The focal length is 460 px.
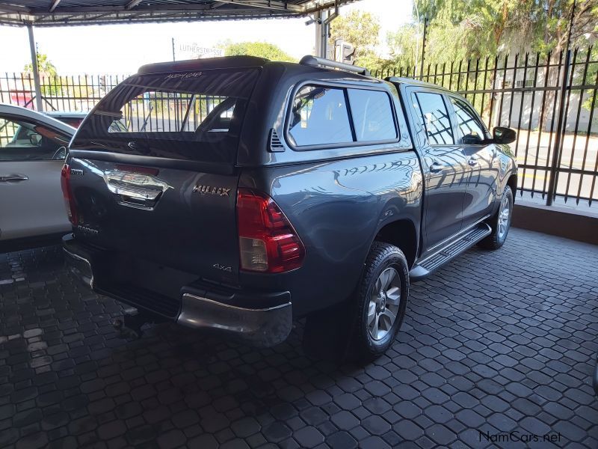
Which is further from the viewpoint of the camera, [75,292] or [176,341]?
[75,292]

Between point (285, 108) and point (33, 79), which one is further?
point (33, 79)

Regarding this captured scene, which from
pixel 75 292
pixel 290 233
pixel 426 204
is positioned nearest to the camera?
pixel 290 233

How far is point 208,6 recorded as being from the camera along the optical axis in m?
10.2

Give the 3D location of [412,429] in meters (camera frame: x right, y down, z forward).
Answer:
(0.65, 1.17, 2.62)

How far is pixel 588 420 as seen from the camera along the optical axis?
2707 mm

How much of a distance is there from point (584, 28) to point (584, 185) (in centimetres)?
1760

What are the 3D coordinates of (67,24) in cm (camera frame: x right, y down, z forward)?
(-600, -519, 1188)

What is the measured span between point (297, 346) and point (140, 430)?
1.32m

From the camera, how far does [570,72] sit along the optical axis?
21.3 ft

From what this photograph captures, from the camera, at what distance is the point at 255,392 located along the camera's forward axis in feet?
9.65

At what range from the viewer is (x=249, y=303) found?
91.9 inches

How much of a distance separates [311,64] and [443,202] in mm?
1845

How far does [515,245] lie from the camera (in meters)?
6.21

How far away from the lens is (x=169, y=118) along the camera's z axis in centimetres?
313

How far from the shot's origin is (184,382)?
9.97 ft

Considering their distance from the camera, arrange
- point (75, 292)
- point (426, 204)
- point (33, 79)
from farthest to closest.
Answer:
point (33, 79)
point (75, 292)
point (426, 204)

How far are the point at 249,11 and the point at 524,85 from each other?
660 centimetres

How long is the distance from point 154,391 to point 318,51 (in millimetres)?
9842

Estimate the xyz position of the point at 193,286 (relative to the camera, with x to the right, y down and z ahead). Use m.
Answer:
(-0.58, 0.34, 2.52)

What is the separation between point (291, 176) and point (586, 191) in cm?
1145

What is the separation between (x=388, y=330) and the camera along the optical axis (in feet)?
11.2
